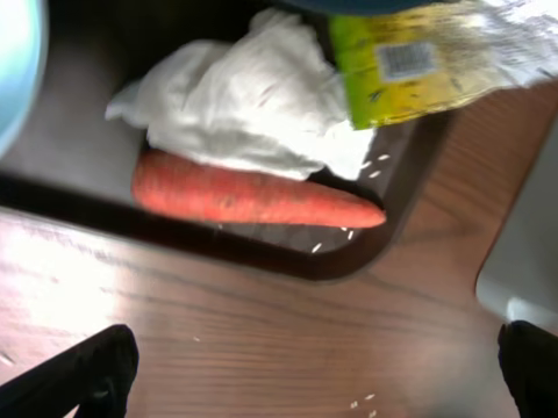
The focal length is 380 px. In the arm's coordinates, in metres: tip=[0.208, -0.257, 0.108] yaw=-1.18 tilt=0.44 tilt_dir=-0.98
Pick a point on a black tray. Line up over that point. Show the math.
Black tray: at (58, 180)
Going straight down, the gripper lands at: (229, 212)
Error right in the picture ≈ -0.069 m
Error up in the picture ≈ 0.017 m
Picture right, in the arm's axes = (cos(yaw), sin(yaw)) = (cos(-1.18), sin(-1.18)) = (0.381, -0.925)
Picture up, in the arm's axes = (-sin(yaw), cos(yaw)) = (0.925, 0.381)
Move = error right × picture right + error up × picture up = -0.069 × (0.381, -0.925) + 0.017 × (0.925, 0.381) = (-0.011, 0.070) m
New position = tip + move = (0.208, -0.257) + (-0.011, 0.070) = (0.197, -0.187) m
Distance to move = √((-0.011)² + 0.070²) = 0.071 m
Lined up already (within 0.02 m)? 0.071 ≥ 0.02, so no
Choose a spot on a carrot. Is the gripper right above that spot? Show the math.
Carrot: at (183, 189)
Going straight down, the gripper lands at: (229, 212)
Error right in the picture ≈ -0.019 m
Error up in the picture ≈ 0.012 m
Picture right, in the arm's axes = (cos(yaw), sin(yaw)) = (cos(-1.18), sin(-1.18)) = (0.381, -0.925)
Picture up, in the arm's axes = (-sin(yaw), cos(yaw)) = (0.925, 0.381)
Move = error right × picture right + error up × picture up = -0.019 × (0.381, -0.925) + 0.012 × (0.925, 0.381) = (0.004, 0.022) m
New position = tip + move = (0.208, -0.257) + (0.004, 0.022) = (0.212, -0.235) m
Distance to move = √(0.004² + 0.022²) = 0.022 m
Lined up (within 0.02 m)? 0.022 ≥ 0.02, so no
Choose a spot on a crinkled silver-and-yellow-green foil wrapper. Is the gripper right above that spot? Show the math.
Crinkled silver-and-yellow-green foil wrapper: at (426, 57)
Going straight down, the gripper lands at: (229, 212)
Error right in the picture ≈ 0.102 m
Error up in the picture ≈ 0.069 m
Picture right, in the arm's axes = (cos(yaw), sin(yaw)) = (cos(-1.18), sin(-1.18)) = (0.381, -0.925)
Picture up, in the arm's axes = (-sin(yaw), cos(yaw)) = (0.925, 0.381)
Move = error right × picture right + error up × picture up = 0.102 × (0.381, -0.925) + 0.069 × (0.925, 0.381) = (0.103, -0.068) m
New position = tip + move = (0.208, -0.257) + (0.103, -0.068) = (0.311, -0.325) m
Distance to move = √(0.103² + (-0.068)²) = 0.123 m
Lined up (within 0.02 m)? 0.123 ≥ 0.02, so no
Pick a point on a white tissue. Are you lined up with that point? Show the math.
White tissue: at (240, 103)
Going straight down, the gripper lands at: (229, 212)
Error right in the picture ≈ 0.008 m
Error up in the picture ≈ 0.049 m
Picture right, in the arm's axes = (cos(yaw), sin(yaw)) = (cos(-1.18), sin(-1.18)) = (0.381, -0.925)
Picture up, in the arm's axes = (-sin(yaw), cos(yaw)) = (0.925, 0.381)
Move = error right × picture right + error up × picture up = 0.008 × (0.381, -0.925) + 0.049 × (0.925, 0.381) = (0.048, 0.011) m
New position = tip + move = (0.208, -0.257) + (0.048, 0.011) = (0.256, -0.246) m
Distance to move = √(0.048² + 0.011²) = 0.049 m
Lined up (within 0.02 m)? 0.049 ≥ 0.02, so no
